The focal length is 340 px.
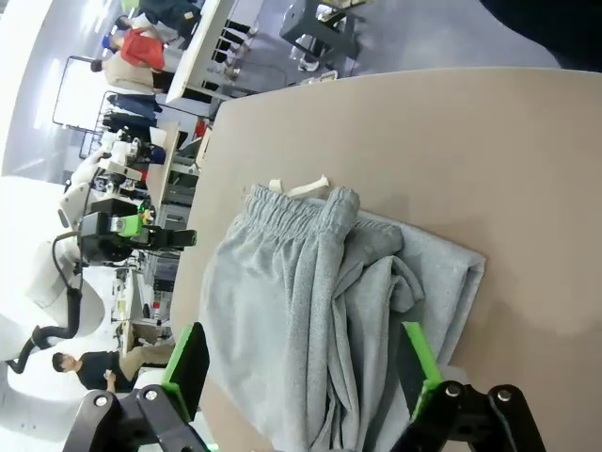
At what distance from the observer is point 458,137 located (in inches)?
8.72

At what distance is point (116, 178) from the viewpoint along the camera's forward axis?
1.520 feet

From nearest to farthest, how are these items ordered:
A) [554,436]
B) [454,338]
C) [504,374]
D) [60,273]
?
[554,436]
[504,374]
[454,338]
[60,273]

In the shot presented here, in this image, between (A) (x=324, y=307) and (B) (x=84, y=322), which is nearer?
(A) (x=324, y=307)

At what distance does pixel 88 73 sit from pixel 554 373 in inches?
193.37

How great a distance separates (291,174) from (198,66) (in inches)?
59.07

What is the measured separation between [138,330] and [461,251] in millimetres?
2663

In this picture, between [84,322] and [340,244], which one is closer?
[340,244]

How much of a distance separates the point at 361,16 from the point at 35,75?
3.978 m

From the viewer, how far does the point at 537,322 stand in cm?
15.4

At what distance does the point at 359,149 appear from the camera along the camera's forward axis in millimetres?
315

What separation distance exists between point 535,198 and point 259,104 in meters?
0.488

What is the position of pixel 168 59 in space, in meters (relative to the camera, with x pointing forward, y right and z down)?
(3.282, -1.495, -1.953)

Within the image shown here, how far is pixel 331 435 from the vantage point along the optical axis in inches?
7.94

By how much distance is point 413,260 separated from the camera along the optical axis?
0.231 m

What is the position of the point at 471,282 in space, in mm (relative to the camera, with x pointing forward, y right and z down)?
(196, 108, 32)

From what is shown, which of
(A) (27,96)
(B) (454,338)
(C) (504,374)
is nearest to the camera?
(C) (504,374)

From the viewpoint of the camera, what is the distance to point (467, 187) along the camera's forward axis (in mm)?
211

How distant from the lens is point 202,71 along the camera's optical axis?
1643mm

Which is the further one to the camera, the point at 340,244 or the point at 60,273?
the point at 60,273

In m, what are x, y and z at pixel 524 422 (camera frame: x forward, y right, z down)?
(0.068, 0.061, 0.052)

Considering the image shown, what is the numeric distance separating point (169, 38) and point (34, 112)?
7.403 feet

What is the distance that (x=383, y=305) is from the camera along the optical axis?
0.202 meters
